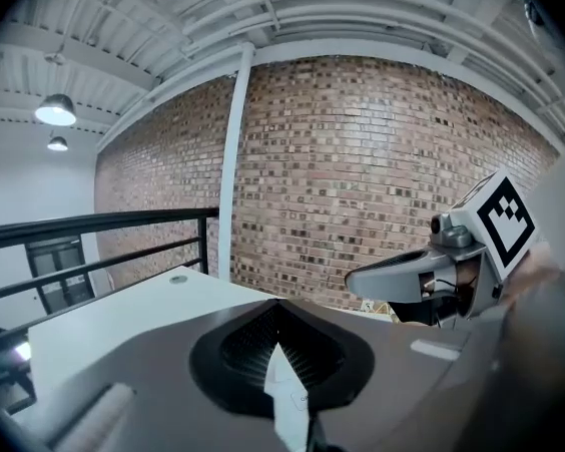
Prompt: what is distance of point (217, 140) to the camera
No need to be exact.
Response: Around 47 inches.

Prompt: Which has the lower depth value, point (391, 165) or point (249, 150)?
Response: Point (391, 165) is closest.

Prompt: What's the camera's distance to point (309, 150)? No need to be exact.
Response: 39 inches or so.

